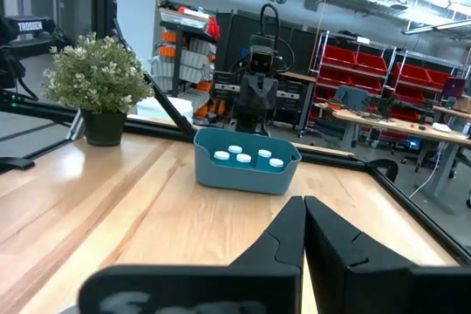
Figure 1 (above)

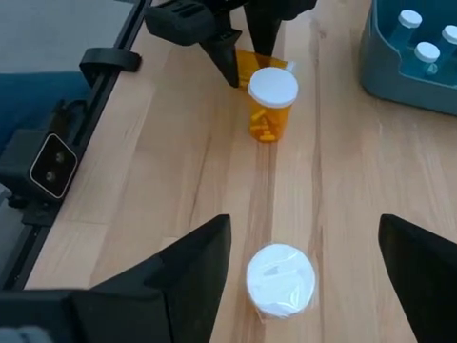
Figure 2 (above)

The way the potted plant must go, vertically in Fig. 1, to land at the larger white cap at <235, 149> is down.
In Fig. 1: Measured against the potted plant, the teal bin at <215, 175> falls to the right in the image.
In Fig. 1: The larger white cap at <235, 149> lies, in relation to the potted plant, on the right side of it in the image.
